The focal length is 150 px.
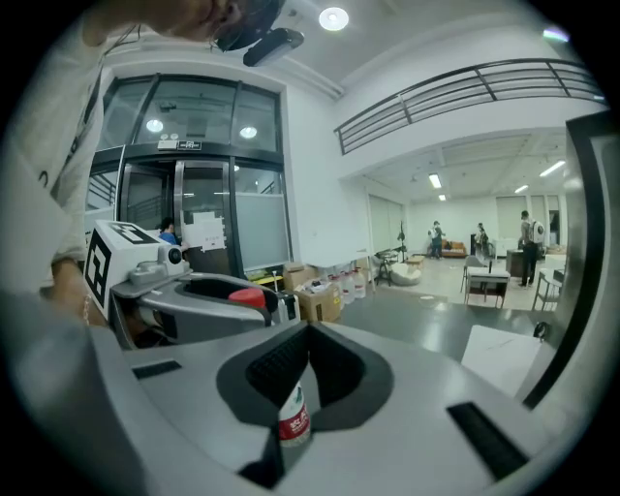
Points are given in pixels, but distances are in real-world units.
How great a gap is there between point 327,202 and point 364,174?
61.88 inches

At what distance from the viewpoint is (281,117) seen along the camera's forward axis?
234.6cm

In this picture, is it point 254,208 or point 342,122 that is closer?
point 254,208

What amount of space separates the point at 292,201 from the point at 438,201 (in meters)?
6.25

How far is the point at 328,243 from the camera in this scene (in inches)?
111.27

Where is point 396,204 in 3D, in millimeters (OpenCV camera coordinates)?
(3436, -1834, 5323)

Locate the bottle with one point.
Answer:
[294,412]

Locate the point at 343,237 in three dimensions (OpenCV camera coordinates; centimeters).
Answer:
(67.2, -26.0, 309.2)

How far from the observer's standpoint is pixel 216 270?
6.218ft

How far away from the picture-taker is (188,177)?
159.0 centimetres

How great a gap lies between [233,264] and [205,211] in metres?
0.88

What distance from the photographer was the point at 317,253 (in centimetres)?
264.7

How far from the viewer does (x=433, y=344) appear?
3.456ft

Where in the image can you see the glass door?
(145,209)

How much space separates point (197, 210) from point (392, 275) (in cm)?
434.0

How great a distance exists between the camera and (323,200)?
2.72m

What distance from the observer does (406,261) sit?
411.5 centimetres

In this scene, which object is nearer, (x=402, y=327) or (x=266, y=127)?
(x=402, y=327)

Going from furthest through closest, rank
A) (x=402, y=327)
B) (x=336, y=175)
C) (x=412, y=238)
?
1. (x=412, y=238)
2. (x=336, y=175)
3. (x=402, y=327)
